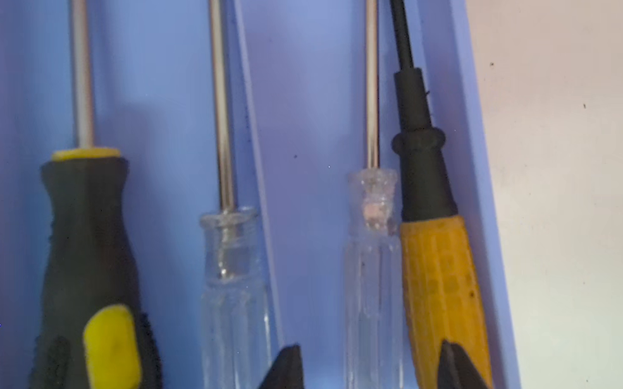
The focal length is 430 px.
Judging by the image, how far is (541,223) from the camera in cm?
26.0

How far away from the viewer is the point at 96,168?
0.348 ft

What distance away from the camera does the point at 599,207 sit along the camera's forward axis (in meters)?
0.266

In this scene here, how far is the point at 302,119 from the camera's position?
126 mm

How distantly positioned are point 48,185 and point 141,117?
1.03 inches

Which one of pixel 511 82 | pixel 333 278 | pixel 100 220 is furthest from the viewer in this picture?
pixel 511 82

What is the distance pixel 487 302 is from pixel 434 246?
0.071ft

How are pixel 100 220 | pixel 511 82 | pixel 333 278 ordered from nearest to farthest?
pixel 100 220 < pixel 333 278 < pixel 511 82

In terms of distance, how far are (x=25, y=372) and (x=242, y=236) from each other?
5.3cm

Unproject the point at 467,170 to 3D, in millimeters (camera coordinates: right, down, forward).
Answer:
(46, -7, 120)

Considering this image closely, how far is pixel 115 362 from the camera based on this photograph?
0.345 ft

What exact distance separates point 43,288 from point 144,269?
23mm

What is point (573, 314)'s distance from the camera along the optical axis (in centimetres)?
26.7

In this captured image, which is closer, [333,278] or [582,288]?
[333,278]

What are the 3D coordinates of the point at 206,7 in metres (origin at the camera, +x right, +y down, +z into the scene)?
(-0.030, -0.050, 0.120)

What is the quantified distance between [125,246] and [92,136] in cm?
2.7

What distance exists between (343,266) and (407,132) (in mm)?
42

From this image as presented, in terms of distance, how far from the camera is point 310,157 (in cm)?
12.8

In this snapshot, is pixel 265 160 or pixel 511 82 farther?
pixel 511 82

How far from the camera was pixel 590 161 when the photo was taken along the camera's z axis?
262 millimetres

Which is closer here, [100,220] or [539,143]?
[100,220]

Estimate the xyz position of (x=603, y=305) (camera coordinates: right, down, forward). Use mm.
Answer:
(193, 68, 270)

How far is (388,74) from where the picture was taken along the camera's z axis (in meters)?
0.129
